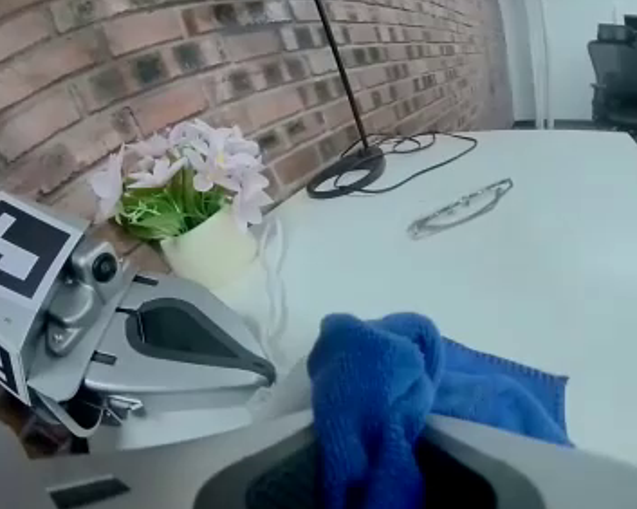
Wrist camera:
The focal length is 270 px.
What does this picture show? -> A gripper's view of a white table beside a brick wall, with a blue cloth, a pair of glasses, a pot of pale flowers and a black stand with a cable.
Depth to pixel (387, 394), please. In centimeters, please. No need to be exact. Spell it out. -> Seven centimetres.
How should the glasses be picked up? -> Gently, without pressing the lenses
I'm trying to figure out if pixel (313, 293) or pixel (388, 213) is closer to the camera. Which? -> Pixel (313, 293).
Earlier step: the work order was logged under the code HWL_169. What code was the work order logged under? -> HWL_169
The bunched blue cloth at pixel (399, 388) and pixel (553, 125): distance? In centimeters, please. No need to be exact. Spell it out. -> Three hundred eighty-two centimetres.
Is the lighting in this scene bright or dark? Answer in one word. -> Bright
For this image, determine the depth of the bunched blue cloth at pixel (399, 388). In centimeters, please. No need to be exact. Spell it out. -> Seven centimetres.
